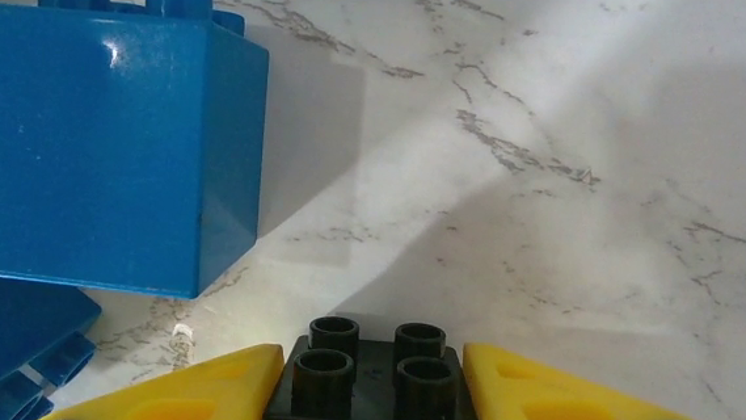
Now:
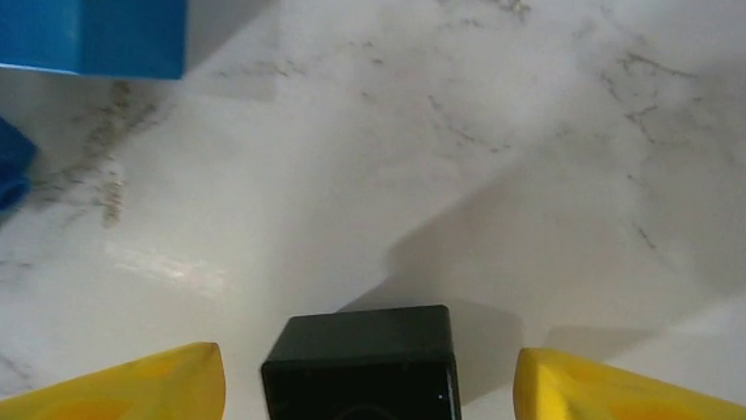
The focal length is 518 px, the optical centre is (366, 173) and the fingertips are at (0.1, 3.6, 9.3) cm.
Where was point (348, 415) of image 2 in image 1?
out of view
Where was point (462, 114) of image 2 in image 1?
[534, 278]
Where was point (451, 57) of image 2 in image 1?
[524, 224]
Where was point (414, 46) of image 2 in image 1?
[489, 214]
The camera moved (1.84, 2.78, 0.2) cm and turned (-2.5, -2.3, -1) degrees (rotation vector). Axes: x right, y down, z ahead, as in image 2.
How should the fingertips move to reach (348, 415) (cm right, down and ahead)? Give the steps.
In image 1: out of view, so can't triangulate
Estimated depth ~ 8.5 cm
Right of the camera = (x - centre x) * depth / focal length = (348 - 366) * 8.5 / 518 = -0.3 cm
Down from the camera = (y - centre y) * depth / focal length = (415 - 173) * 8.5 / 518 = 4.0 cm
Offset = (right, down, depth) - fingertips = (-0.3, 4.0, 8.5) - (0.1, 3.6, 9.3) = (-0.4, 0.4, -0.8) cm
Is that point where the fingertips would close? yes
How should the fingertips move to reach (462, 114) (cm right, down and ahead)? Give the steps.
In image 1: (534, 278)
Lens distortion: small
With the camera's turn undone = (534, 278) rotated by (2.5, 2.3, 1) degrees = (554, 259)
Disparity in y = 259 - 114 = 145 px
Pixels from centre = 259 - 173 = 86 px
Depth = (focal length * move down - pixels from centre * move ahead) / disparity = (518 * 2.78 - 86 * 0.2) / 145 = (1440.04 - 17.2) / 145 = 1422.84 / 145 = 9.8 cm
Right of the camera = (x - centre x) * depth / focal length = (462 - 366) * 9.8 / 518 = 1.8 cm
Down from the camera = (y - centre y) * depth / focal length = (114 - 173) * 9.8 / 518 = -1.1 cm
Offset = (right, down, depth) - fingertips = (1.8, -1.1, 9.8) - (0.1, 3.6, 9.3) = (1.7, -4.7, 0.5) cm
Is that point where the fingertips would close? no
